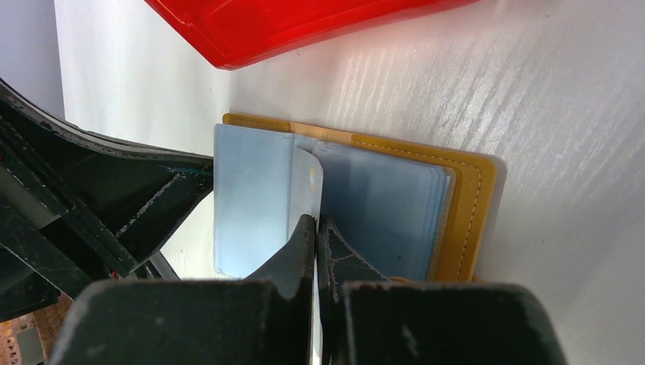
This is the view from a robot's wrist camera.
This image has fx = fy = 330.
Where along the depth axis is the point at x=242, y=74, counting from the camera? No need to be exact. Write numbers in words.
eight inches

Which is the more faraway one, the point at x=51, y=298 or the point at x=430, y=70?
the point at x=51, y=298

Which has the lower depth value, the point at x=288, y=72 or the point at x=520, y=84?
the point at x=520, y=84

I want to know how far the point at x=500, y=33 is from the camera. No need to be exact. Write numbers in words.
four inches

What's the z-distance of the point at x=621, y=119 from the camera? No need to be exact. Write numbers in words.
three inches

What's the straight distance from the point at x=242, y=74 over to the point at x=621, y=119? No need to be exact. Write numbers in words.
seven inches

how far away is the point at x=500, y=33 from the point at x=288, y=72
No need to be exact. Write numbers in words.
four inches

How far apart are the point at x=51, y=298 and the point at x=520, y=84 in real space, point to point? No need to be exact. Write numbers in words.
nine inches

